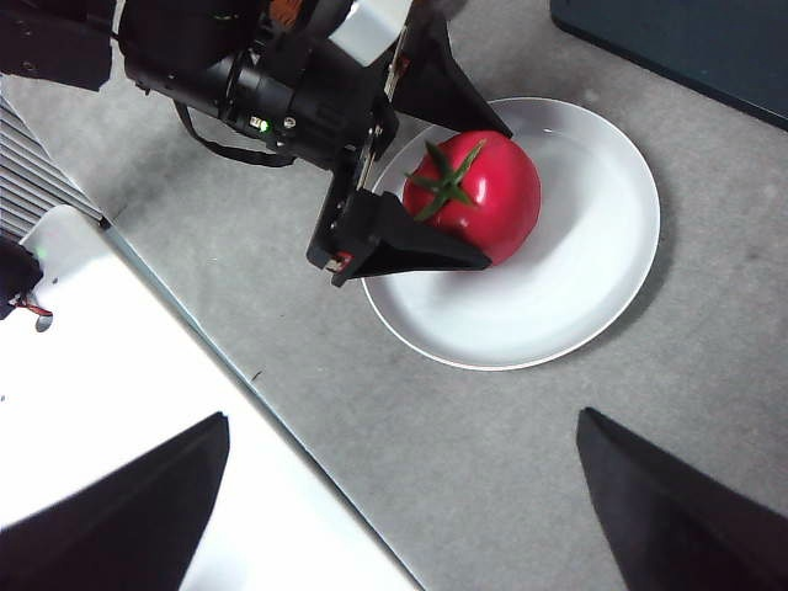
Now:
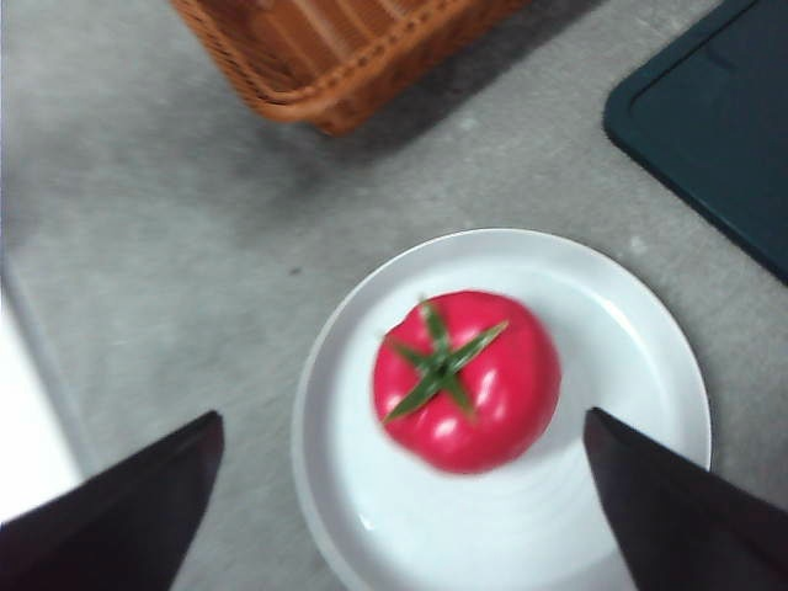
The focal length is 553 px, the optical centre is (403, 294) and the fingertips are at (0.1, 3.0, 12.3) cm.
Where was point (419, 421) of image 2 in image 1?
[439, 219]
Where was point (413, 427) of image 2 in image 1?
[436, 223]
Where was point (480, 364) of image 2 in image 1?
[473, 173]
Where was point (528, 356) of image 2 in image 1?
[507, 161]
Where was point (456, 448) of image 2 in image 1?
[466, 232]
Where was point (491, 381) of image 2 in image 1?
[483, 183]
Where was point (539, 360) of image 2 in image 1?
[517, 165]
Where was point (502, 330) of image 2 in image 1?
[486, 148]
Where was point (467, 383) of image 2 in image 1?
[466, 189]
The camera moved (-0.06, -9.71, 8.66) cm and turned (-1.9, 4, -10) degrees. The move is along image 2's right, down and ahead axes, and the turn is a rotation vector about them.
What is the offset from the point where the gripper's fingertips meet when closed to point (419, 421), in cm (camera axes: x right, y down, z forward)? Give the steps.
Same point in image 1: (439, 219)
Lens distortion: small
Without the rotation = (439, 219) rotated by (1.9, -4, 10) degrees = (415, 205)
Disparity in y = 205 − 421 = -216 px
Pixels from centre = 205 − 294 = -89 px
Depth = (focal length × move down − pixels from centre × move ahead) ÷ disparity = (553 × (-9.71) − (-89) × 8.66) ÷ (-216) = (-5369.63 − (-770.74)) ÷ (-216) = -4598.89 ÷ (-216) = 21.3 cm
Right of the camera = (x − centre x) × depth ÷ focal length = (419 − 403) × 21.3 ÷ 553 = 0.6 cm
Down from the camera = (y − centre y) × depth ÷ focal length = (421 − 294) × 21.3 ÷ 553 = 4.9 cm
From the fingertips = (right, down, depth) − fingertips = (0.6, 4.9, 21.3) − (0.1, 3.0, 12.3) = (0.5, 1.9, 9.0) cm
Between the fingers? no
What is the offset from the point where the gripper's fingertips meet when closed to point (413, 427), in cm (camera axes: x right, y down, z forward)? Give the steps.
Same point in image 1: (436, 223)
Lens distortion: small
Without the rotation = (436, 223) rotated by (1.9, -4, 10) degrees = (411, 208)
Disparity in y = 208 − 427 = -219 px
Pixels from centre = 208 − 294 = -86 px
Depth = (focal length × move down − pixels from centre × move ahead) ÷ disparity = (553 × (-9.71) − (-86) × 8.66) ÷ (-219) = (-5369.63 − (-744.76)) ÷ (-219) = -4624.87 ÷ (-219) = 21.1 cm
Right of the camera = (x − centre x) × depth ÷ focal length = (413 − 403) × 21.1 ÷ 553 = 0.4 cm
Down from the camera = (y − centre y) × depth ÷ focal length = (427 − 294) × 21.1 ÷ 553 = 5.1 cm
From the fingertips = (right, down, depth) − fingertips = (0.4, 5.1, 21.1) − (0.1, 3.0, 12.3) = (0.3, 2.1, 8.8) cm
Between the fingers? no
